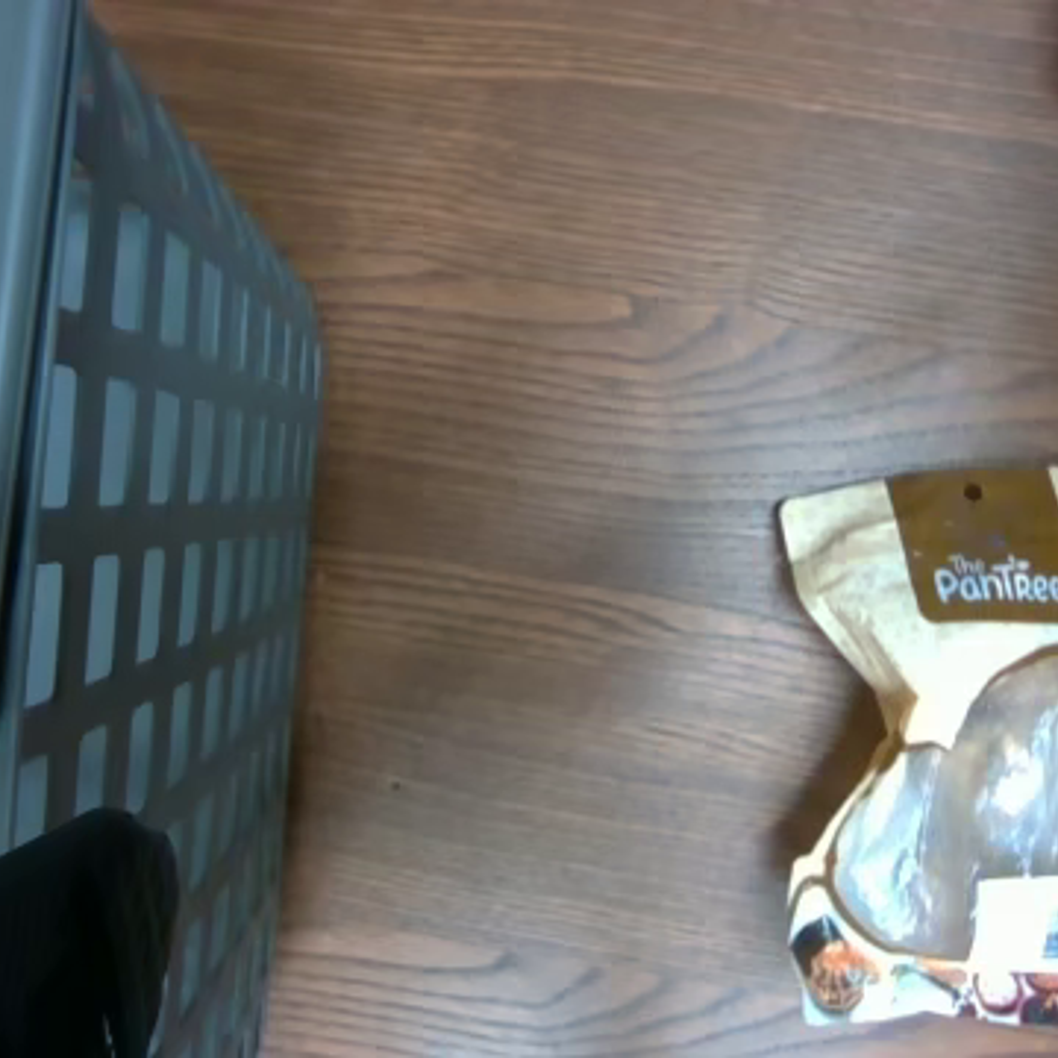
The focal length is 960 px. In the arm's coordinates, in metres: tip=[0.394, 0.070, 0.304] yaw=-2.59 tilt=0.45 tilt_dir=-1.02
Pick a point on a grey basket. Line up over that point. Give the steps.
Grey basket: at (1, 362)
Going straight down, the gripper lands at: (612, 605)
Error right in the image ≈ -0.085 m
Error up in the image ≈ 0.056 m
Image right, in the arm's axes = (cos(yaw), sin(yaw)) = (cos(-2.59), sin(-2.59)) = (-0.852, -0.524)
Image up, in the arm's axes = (-sin(yaw), cos(yaw)) = (0.524, -0.852)
Move = error right × image right + error up × image up = -0.085 × (-0.852, -0.524) + 0.056 × (0.524, -0.852) = (0.102, -0.003) m
Target = tip + move = (0.394, 0.070) + (0.102, -0.003) = (0.496, 0.067) m
Distance to move = √(0.102² + (-0.003)²) = 0.102 m
Lined up already (within 0.02 m)? 0.102 ≥ 0.02, so no
